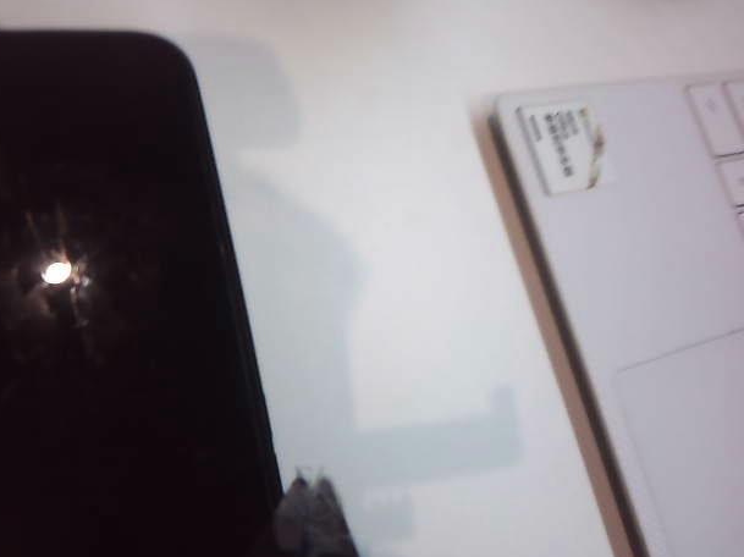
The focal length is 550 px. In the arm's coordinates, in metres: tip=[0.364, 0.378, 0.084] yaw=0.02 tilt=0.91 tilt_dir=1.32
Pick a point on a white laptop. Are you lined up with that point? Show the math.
White laptop: pixel (646, 296)
Going straight down, the gripper lands at: (275, 475)
Offset right in the image: about 0.114 m
Offset up in the image: about 0.054 m
Image right, in the arm's axes = (cos(yaw), sin(yaw)) = (cos(0.02), sin(0.02)) = (1.000, 0.020)
Image up, in the arm's axes = (-sin(yaw), cos(yaw)) = (-0.020, 1.000)
Move = offset right * image right + offset up * image up = 0.114 * (1.000, 0.020) + 0.054 * (-0.020, 1.000) = (0.113, 0.056) m
New position = tip + move = (0.364, 0.378) + (0.113, 0.056) = (0.477, 0.434) m
Length of the move = sqrt(0.113^2 + 0.056^2) = 0.126 m
Lined up (within 0.02 m)? 0.126 >= 0.02, so no
